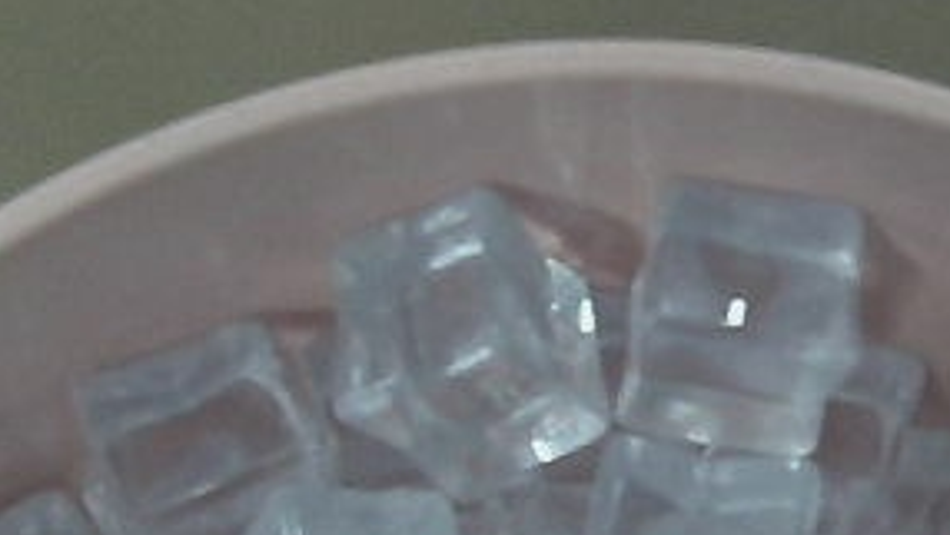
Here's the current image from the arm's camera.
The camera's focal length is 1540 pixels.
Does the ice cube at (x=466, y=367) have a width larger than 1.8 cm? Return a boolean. true
